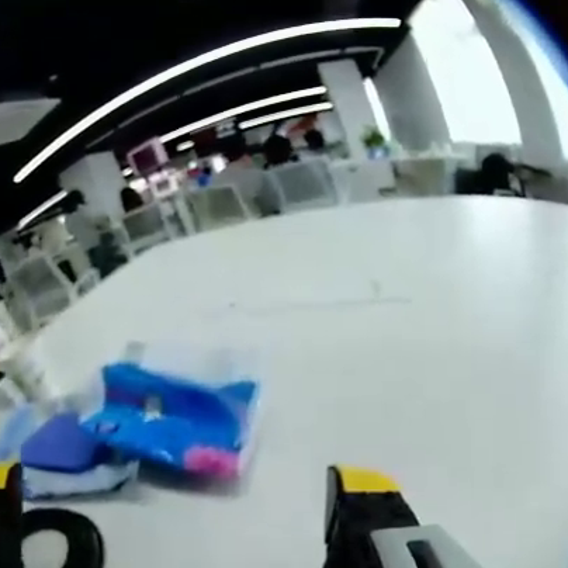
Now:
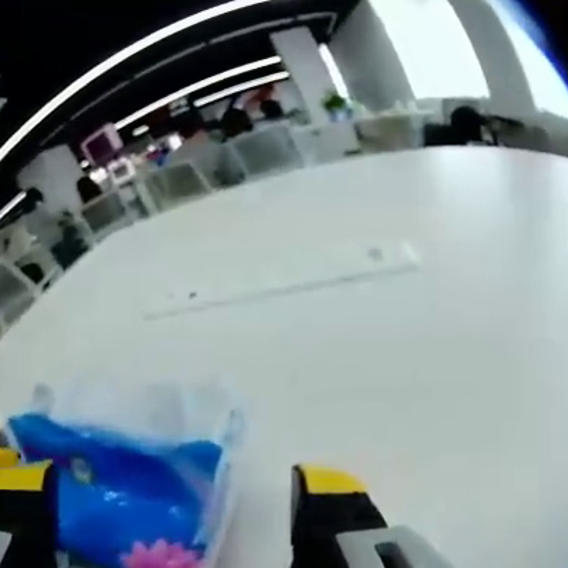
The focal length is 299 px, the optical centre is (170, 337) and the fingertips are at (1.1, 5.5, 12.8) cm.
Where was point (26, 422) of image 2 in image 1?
[116, 369]
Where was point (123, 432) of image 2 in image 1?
[184, 376]
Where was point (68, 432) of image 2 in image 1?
[149, 376]
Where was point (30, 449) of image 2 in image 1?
[113, 389]
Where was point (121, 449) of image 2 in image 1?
[183, 387]
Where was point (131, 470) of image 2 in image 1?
[189, 402]
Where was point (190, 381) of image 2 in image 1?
[234, 348]
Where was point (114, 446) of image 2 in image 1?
[178, 385]
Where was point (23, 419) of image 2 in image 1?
[115, 366]
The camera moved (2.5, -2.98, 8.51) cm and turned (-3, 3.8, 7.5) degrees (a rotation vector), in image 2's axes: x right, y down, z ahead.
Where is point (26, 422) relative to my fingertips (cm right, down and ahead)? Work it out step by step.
Match in image 1: (116, 369)
Lens distortion: too large to triangulate
Estimated depth ≈ 15.3 cm
Right of the camera ≈ -8.3 cm
Down from the camera ≈ 4.9 cm
Offset = (right, down, depth) - fingertips = (-8.3, 4.9, 15.3) - (1.1, 5.5, 12.8) = (-9.4, -0.6, 2.5) cm
Between the fingers? no
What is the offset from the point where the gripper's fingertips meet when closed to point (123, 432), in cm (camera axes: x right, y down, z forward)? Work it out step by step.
Match in image 1: (184, 376)
Lens distortion: small
Corrected for the turn = (184, 376) rotated by (3, -3.8, -7.5) degrees = (168, 359)
Parallax in y = 359 - 432 = -73 px
Pixels from centre = 359 - 337 = 22 px
Depth = (focal length * move down - pixels from centre * move ahead) / parallax = (299 * (-2.98) - 22 * 8.51) / (-73) = (-891.02 - 187.22) / (-73) = -1078.24 / (-73) = 14.8 cm
Right of the camera ≈ -2.5 cm
Down from the camera ≈ 4.9 cm
Offset = (right, down, depth) - fingertips = (-2.5, 4.9, 14.8) - (1.1, 5.5, 12.8) = (-3.6, -0.6, 2.0) cm
Between the fingers? no
